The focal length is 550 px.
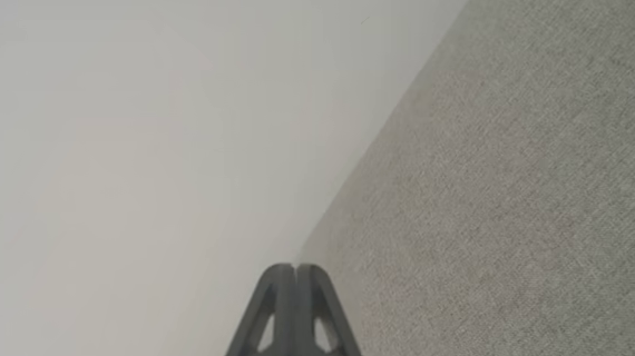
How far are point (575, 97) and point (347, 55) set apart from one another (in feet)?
0.97

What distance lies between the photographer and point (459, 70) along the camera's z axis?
0.35 meters

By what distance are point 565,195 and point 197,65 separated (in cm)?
35.3

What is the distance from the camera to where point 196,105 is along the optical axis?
1.651 ft

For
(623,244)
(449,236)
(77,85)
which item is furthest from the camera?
(77,85)

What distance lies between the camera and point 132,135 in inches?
19.77

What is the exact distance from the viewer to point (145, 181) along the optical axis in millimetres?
520

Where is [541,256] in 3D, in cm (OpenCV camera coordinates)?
(8.9, 3.1, 22.4)

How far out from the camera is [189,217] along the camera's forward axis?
543mm

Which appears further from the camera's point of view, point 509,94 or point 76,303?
point 76,303

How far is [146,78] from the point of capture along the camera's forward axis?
1.595 ft

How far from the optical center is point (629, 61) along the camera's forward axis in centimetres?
22.2

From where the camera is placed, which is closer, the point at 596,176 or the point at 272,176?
the point at 596,176

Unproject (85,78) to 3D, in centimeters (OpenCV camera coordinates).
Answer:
(-20.4, -8.8, 47.4)

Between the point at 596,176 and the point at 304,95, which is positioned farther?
the point at 304,95

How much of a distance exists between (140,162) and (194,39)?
0.13 meters

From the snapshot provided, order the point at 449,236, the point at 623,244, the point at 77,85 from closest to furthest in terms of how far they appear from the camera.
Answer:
1. the point at 623,244
2. the point at 449,236
3. the point at 77,85

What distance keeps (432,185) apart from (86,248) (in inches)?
14.57

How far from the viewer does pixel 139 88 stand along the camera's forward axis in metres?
0.49

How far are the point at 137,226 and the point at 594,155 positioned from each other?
42.9 centimetres

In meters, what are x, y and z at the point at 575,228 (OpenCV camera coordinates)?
(0.098, 0.019, 0.214)

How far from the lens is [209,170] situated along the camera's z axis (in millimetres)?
529

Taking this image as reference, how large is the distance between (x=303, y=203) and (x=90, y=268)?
0.23m
